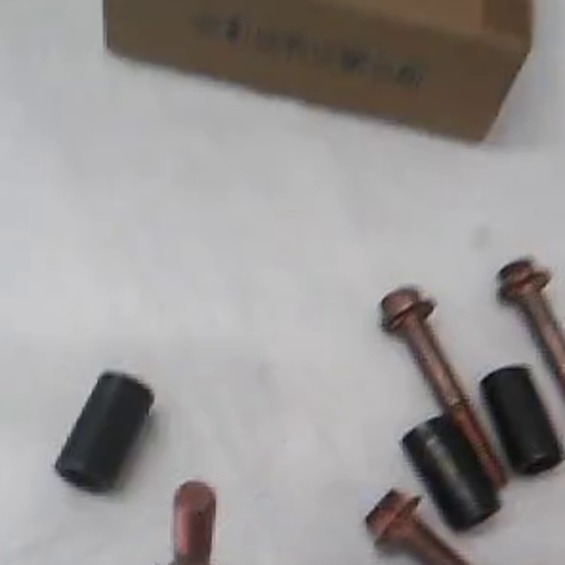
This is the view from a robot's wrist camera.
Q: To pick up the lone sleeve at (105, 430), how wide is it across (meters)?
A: About 0.018 meters.
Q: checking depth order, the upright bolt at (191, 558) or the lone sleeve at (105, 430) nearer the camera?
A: The upright bolt.
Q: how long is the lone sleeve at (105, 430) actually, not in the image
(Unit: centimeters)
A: About 3.6 centimeters.
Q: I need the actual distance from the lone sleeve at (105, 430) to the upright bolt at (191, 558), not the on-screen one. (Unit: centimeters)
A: About 5.8 centimeters.
